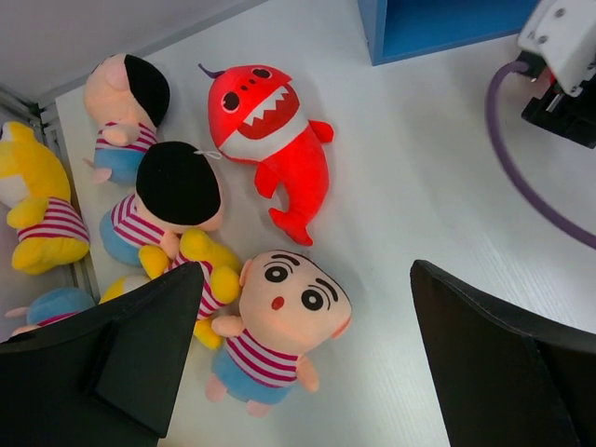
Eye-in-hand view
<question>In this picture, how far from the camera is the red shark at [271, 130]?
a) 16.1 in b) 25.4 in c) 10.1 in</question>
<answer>a</answer>
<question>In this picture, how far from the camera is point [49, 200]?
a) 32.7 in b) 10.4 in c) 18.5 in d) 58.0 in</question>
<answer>c</answer>
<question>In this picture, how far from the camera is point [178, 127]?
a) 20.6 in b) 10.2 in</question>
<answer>a</answer>
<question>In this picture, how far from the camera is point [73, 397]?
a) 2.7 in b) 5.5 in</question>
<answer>a</answer>
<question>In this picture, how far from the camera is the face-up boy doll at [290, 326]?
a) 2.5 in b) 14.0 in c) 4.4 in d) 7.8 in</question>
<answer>b</answer>
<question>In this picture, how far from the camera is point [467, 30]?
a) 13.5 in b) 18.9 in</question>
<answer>b</answer>
